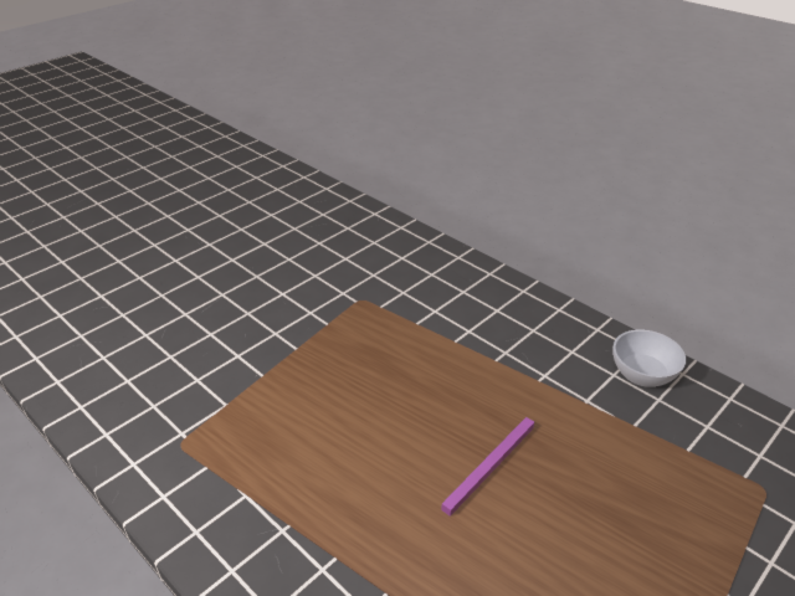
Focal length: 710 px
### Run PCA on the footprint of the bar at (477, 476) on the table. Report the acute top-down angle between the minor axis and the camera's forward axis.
49°

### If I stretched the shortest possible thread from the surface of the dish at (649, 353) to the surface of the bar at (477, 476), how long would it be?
117mm

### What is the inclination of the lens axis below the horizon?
38°

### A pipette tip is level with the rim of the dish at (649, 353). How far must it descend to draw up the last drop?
24mm

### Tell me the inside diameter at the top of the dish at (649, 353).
68mm

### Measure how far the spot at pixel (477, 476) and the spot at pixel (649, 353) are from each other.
261mm

